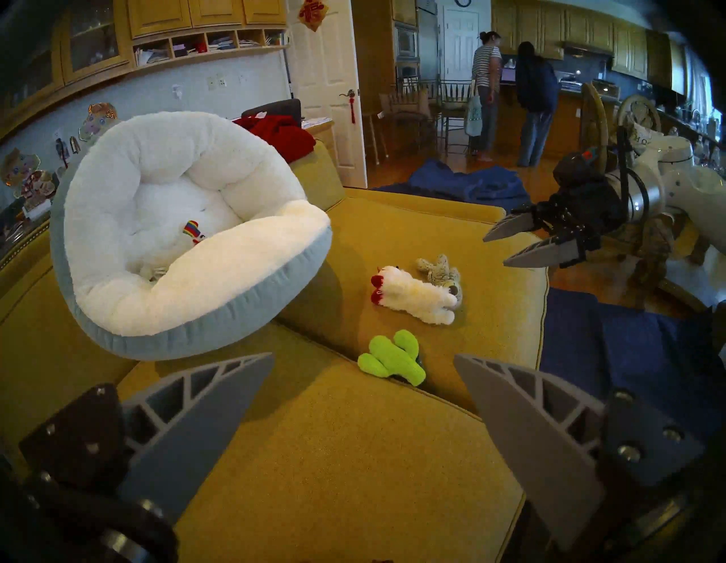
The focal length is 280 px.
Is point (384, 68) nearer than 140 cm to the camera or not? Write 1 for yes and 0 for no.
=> 0
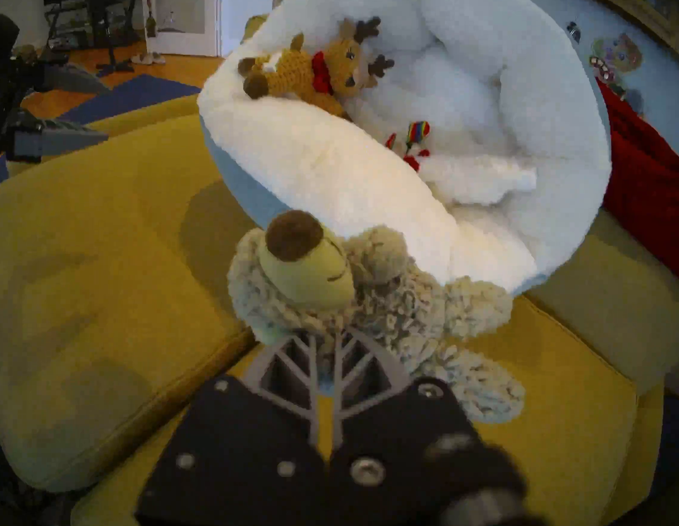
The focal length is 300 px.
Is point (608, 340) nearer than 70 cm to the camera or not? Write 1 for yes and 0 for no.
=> 1
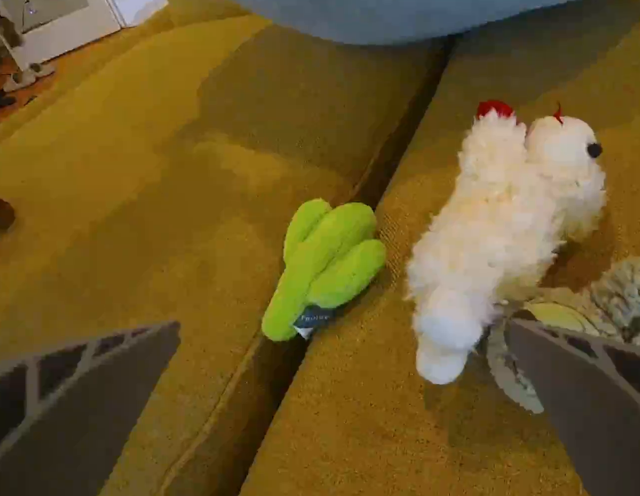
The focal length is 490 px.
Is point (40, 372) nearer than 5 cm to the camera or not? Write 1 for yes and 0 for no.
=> 0
